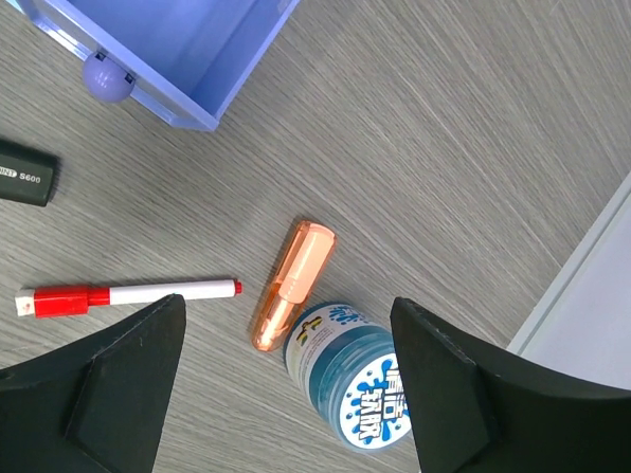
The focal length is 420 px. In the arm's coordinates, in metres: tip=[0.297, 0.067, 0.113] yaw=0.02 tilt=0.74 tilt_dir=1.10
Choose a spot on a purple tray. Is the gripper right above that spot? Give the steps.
Purple tray: pixel (181, 48)
Where the gripper would land: (220, 246)
Offset right in the picture ~ -0.018 m
Offset up in the picture ~ 0.102 m
Picture right, in the arm's axes = (cos(yaw), sin(yaw)) = (cos(0.02), sin(0.02)) = (1.000, 0.020)
Picture up, in the arm's axes = (-sin(yaw), cos(yaw)) = (-0.020, 1.000)
Move = offset right * picture right + offset up * picture up = -0.018 * (1.000, 0.020) + 0.102 * (-0.020, 1.000) = (-0.020, 0.102) m
New position = tip + move = (0.297, 0.067) + (-0.020, 0.102) = (0.277, 0.169) m
Distance to move = sqrt((-0.020)**2 + 0.102**2) = 0.104 m
Lined up (within 0.02 m)? 0.104 >= 0.02, so no
